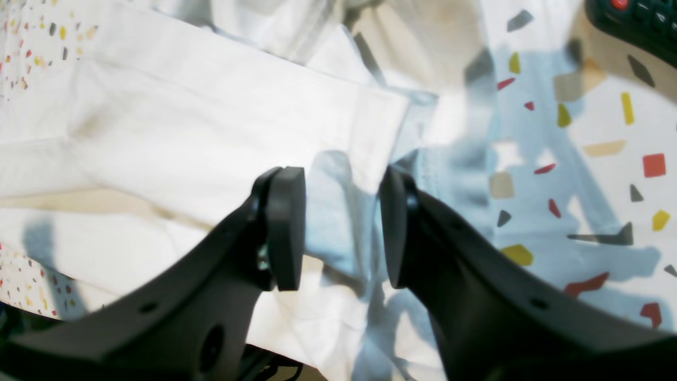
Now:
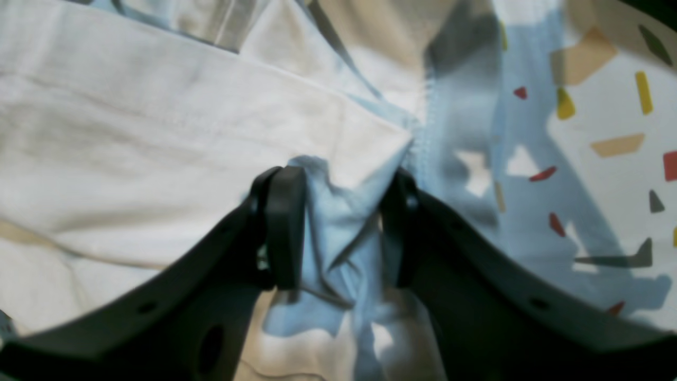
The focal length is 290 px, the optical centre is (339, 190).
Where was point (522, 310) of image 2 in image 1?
on the gripper
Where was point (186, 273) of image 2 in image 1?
on the gripper
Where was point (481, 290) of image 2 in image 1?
on the gripper
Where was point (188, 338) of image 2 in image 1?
on the gripper
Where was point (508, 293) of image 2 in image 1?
on the gripper
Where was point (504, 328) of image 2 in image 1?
on the gripper
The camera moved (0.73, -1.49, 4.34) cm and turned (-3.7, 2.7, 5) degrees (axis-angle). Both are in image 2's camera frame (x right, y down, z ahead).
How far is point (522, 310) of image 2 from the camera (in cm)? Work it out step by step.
In image 1: it moves with the camera, so can't triangulate
Depth by eye ≈ 5.2 cm
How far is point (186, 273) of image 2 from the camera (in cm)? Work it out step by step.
In image 1: it moves with the camera, so can't triangulate
Depth by eye ≈ 6.4 cm
